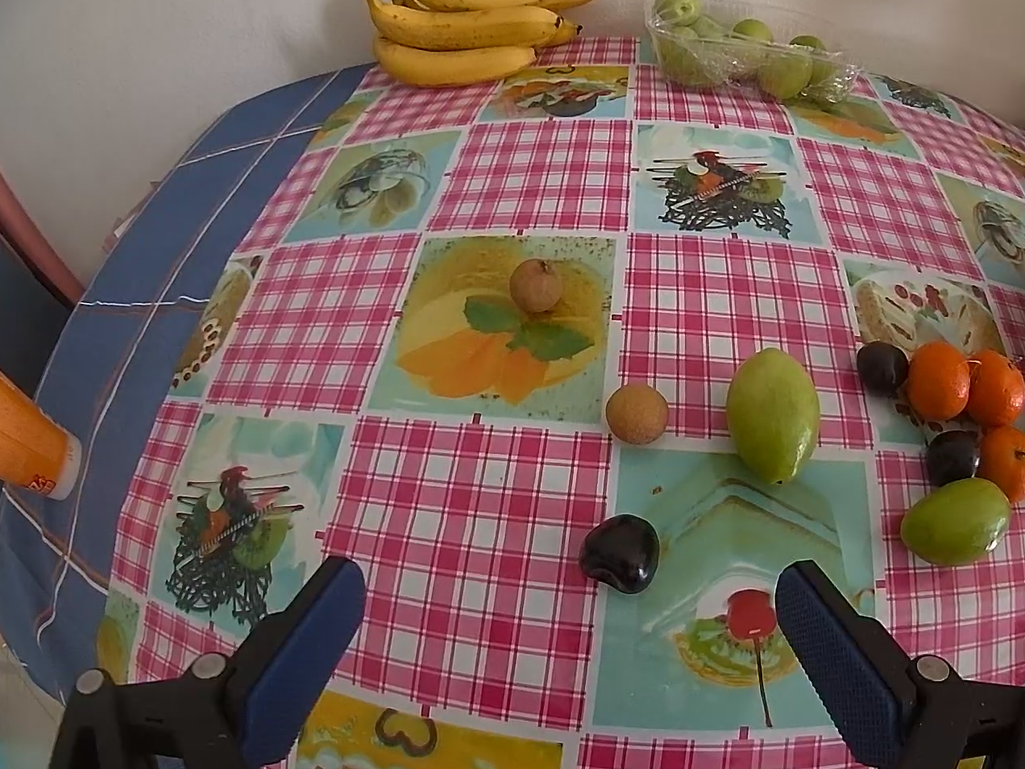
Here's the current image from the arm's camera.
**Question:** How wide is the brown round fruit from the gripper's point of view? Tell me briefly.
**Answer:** Approximately 0.025 meters.

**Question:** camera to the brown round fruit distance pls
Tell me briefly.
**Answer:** Estimated at 0.190 meters.

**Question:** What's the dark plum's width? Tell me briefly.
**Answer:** Around 0.028 meters, I'd say.

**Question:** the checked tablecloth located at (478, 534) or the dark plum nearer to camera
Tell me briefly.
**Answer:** The dark plum.

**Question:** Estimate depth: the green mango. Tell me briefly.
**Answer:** 0.172 meters or so.

